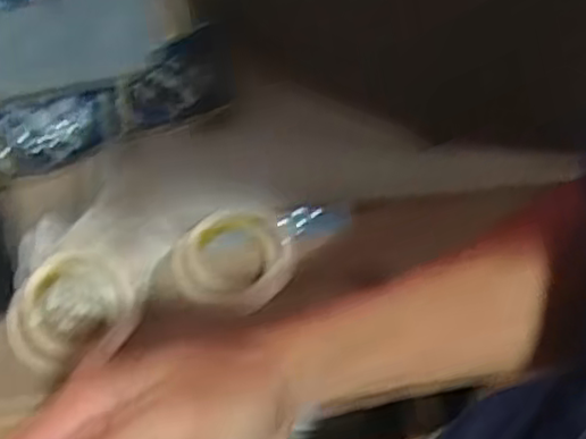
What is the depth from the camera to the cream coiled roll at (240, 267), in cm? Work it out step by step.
Edge pixels: (169, 261), (295, 261)
Actual size across the line of sight: about 11.7 cm
Apparent size = 295 - 169 = 126 px
Focal length: about 770 px
Distance from the camera = focal length * actual size / apparent size = 770 * 11.7 / 126 = 71.5 cm
